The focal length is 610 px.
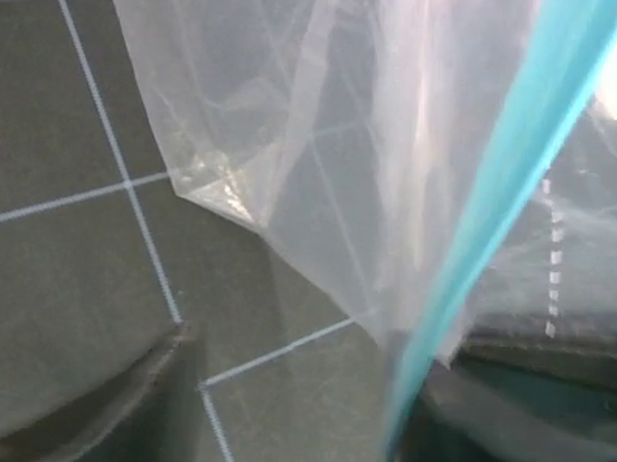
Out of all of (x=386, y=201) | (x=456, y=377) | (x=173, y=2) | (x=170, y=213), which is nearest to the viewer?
(x=456, y=377)

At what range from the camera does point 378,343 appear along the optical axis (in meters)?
0.347

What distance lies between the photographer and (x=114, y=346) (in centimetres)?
28.9

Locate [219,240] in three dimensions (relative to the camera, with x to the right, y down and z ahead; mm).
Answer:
(-47, 5, 323)

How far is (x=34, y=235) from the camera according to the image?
286mm

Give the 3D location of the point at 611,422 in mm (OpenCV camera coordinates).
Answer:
(59, 37, 115)

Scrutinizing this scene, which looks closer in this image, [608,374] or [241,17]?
[608,374]

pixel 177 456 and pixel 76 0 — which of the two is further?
pixel 76 0

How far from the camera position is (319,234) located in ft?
1.135

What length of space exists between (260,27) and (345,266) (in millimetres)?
145

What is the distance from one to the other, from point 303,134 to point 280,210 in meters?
0.047

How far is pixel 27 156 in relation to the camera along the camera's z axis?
11.56 inches

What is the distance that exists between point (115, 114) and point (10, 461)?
0.270 m

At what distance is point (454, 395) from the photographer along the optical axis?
9.7 cm

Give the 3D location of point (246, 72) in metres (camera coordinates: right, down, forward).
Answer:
(-0.035, -0.088, 0.346)

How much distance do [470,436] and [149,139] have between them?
27.2 centimetres

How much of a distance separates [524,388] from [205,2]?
289 mm

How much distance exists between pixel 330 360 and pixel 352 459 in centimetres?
5.5

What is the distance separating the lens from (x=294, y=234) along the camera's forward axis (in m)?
0.340

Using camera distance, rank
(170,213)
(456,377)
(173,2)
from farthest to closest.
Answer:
1. (173,2)
2. (170,213)
3. (456,377)

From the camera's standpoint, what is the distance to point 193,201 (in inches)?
12.67

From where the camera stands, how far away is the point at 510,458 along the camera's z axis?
6.8 cm

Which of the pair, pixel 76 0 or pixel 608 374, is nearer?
pixel 608 374
